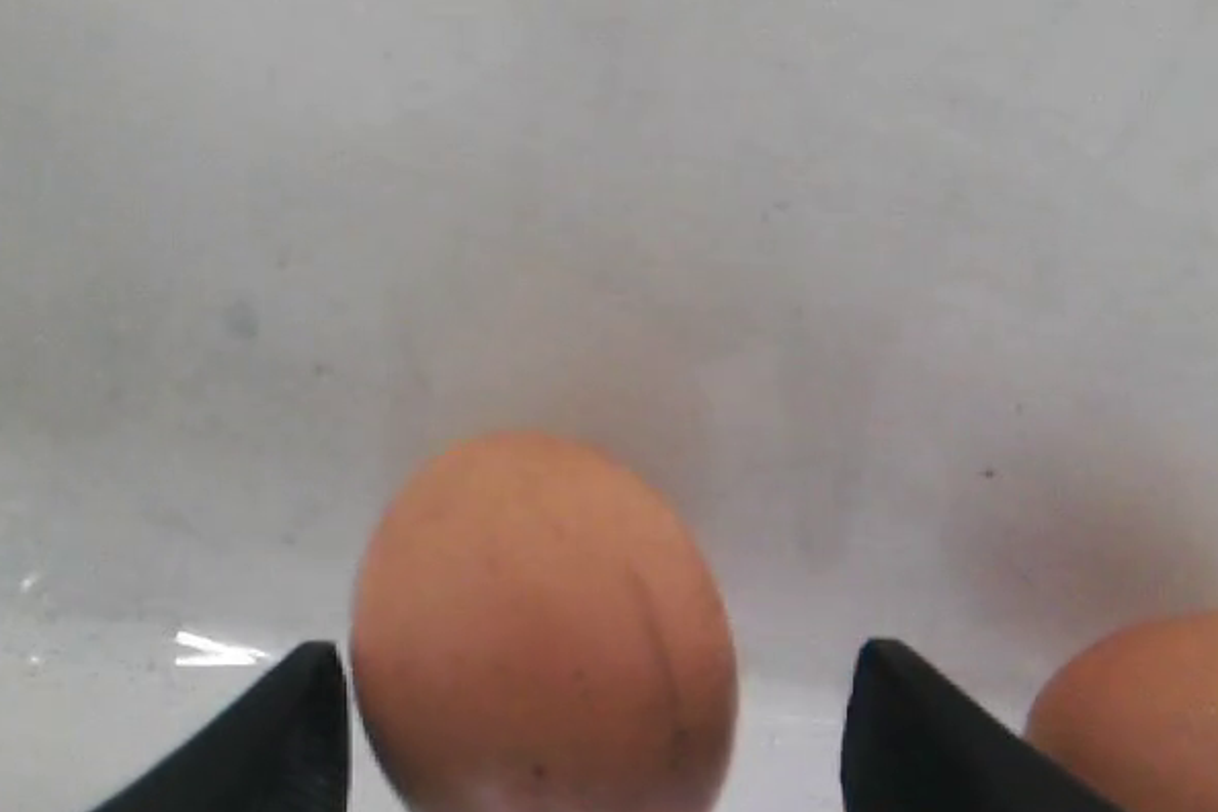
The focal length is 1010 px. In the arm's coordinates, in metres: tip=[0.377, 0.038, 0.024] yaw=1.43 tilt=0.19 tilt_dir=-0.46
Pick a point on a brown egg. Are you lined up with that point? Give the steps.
Brown egg: at (548, 663)
Going straight down, the gripper lands at: (601, 714)
Error right in the picture ≈ -0.005 m
Error up in the picture ≈ 0.019 m
Picture right, in the arm's axes = (cos(yaw), sin(yaw)) = (cos(1.43), sin(1.43)) = (0.140, 0.990)
Picture up, in the arm's axes = (-sin(yaw), cos(yaw)) = (-0.990, 0.140)
Move = error right × picture right + error up × picture up = -0.005 × (0.140, 0.990) + 0.019 × (-0.990, 0.140) = (-0.020, -0.002) m
Target = tip + move = (0.377, 0.038) + (-0.020, -0.002) = (0.357, 0.036) m
Distance to move = √((-0.020)² + (-0.002)²) = 0.02010 m
Lined up (within 0.02 m)? 0.02010 ≥ 0.02, so no
